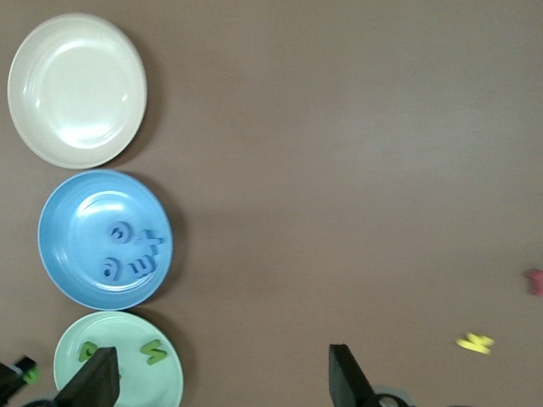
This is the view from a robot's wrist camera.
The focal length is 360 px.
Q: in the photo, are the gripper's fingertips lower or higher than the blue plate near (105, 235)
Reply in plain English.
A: In the photo, the gripper's fingertips appear lower than the blue plate near (105, 235).
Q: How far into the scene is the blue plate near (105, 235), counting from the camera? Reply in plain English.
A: Roughly 506 mm.
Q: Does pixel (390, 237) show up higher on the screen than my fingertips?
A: Yes.
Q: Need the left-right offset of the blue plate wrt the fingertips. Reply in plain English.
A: From here, 189 mm left.
